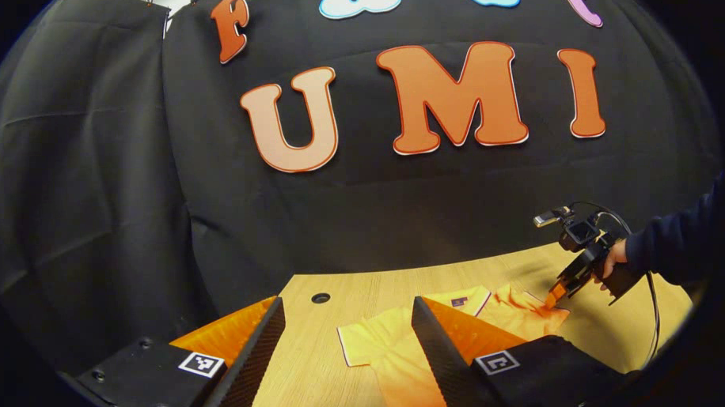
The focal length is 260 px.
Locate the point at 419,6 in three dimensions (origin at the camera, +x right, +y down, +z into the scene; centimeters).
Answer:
(9.4, -33.2, 26.1)

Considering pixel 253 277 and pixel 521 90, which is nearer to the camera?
pixel 521 90

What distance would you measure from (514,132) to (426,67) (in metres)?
0.168

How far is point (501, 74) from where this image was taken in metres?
0.281

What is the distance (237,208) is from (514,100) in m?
0.518

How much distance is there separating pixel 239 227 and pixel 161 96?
1.304 feet

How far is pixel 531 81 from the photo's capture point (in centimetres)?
27.6

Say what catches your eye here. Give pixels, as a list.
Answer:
- cable (656, 333)
- shirt (409, 385)

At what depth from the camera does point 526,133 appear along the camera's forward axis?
1.024ft

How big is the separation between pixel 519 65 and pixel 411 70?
0.175m

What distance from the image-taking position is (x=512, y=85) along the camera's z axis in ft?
0.939

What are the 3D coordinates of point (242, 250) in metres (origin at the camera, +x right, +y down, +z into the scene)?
(-0.246, 0.113, 0.474)

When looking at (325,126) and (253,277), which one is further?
(253,277)

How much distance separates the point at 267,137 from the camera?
37.8cm

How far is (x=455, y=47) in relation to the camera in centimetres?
28.0

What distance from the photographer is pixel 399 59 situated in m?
0.295

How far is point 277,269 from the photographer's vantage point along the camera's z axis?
0.481m
